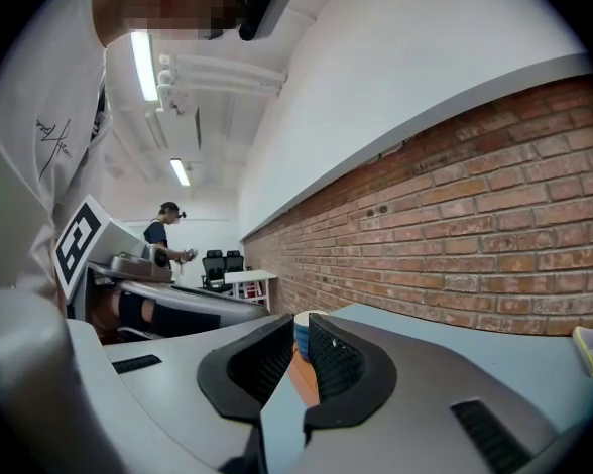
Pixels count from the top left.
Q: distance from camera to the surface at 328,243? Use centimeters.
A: 92.3
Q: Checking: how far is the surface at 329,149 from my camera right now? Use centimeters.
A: 68.2
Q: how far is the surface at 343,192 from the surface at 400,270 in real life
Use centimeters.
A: 49.1
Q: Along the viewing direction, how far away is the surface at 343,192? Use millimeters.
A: 796
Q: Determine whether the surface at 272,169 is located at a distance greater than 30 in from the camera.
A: Yes.
